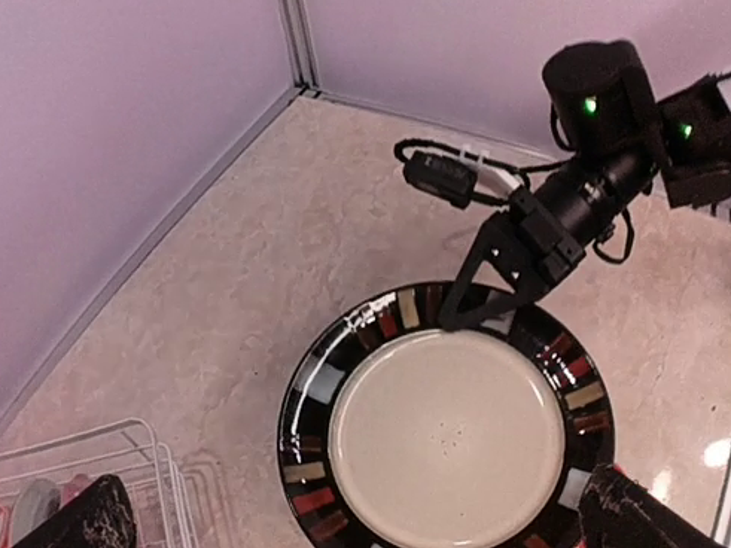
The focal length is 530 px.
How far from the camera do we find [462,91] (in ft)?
2.43

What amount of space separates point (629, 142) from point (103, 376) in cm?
55.9

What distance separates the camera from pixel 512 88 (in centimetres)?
69.0

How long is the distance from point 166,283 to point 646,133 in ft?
1.75

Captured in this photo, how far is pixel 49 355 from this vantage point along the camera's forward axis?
565 millimetres

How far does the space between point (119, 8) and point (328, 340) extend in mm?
443

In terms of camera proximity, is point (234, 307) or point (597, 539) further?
point (234, 307)

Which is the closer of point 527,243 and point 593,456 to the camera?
point 593,456

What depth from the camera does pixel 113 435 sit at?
19.35 inches

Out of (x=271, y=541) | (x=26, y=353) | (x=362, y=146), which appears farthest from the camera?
(x=362, y=146)

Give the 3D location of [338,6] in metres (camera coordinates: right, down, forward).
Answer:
(-0.039, -0.403, 0.724)

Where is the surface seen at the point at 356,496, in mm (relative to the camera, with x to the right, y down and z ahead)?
(-5, 144, 320)

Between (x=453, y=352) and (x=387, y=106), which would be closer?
(x=453, y=352)

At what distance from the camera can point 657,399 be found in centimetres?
45.7

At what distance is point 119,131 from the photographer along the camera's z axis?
0.57 metres

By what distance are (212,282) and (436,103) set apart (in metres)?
0.44

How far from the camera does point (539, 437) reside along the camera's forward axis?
331 mm

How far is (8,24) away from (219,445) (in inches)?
18.11

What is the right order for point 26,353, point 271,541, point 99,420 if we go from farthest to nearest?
point 26,353
point 99,420
point 271,541

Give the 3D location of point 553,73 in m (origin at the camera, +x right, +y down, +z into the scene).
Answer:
(0.125, -0.131, 0.316)

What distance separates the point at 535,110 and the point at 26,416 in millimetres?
775

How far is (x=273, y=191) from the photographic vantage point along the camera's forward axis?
681mm

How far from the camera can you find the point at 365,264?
594 millimetres
